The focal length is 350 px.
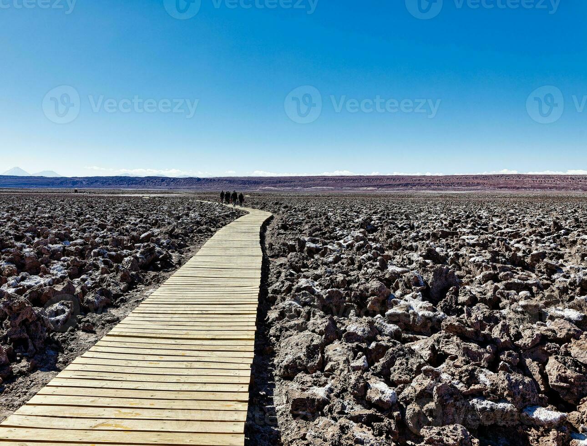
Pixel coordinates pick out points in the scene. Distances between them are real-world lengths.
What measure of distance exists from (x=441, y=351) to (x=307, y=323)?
5.88ft

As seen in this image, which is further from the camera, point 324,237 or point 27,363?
point 324,237

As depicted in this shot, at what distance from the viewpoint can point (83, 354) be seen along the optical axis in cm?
398

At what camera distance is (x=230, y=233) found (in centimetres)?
1414

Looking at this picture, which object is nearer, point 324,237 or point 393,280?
point 393,280

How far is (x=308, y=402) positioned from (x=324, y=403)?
15 centimetres

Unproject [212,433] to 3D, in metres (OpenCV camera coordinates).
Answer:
(-0.66, 1.70, 2.80)

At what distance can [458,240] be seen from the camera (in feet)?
33.3

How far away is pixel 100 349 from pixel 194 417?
1842mm

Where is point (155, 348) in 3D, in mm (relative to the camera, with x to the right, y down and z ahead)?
(-1681, 1526, 4211)

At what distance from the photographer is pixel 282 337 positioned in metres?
4.75

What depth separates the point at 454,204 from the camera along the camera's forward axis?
106 feet

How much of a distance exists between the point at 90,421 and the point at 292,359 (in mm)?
2012

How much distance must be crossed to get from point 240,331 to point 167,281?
10.4 ft

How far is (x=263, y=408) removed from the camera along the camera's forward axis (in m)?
3.40

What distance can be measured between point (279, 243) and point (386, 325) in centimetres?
761

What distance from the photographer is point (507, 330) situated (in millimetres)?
3955

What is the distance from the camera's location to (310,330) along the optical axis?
457cm

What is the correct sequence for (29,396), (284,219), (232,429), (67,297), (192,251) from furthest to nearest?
1. (284,219)
2. (192,251)
3. (67,297)
4. (29,396)
5. (232,429)

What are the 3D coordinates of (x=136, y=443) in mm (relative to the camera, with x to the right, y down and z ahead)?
(-1208, 1691, 2658)

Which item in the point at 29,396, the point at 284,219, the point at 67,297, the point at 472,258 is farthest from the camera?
the point at 284,219

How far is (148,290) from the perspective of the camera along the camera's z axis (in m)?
7.05

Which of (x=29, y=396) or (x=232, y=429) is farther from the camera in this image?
(x=29, y=396)
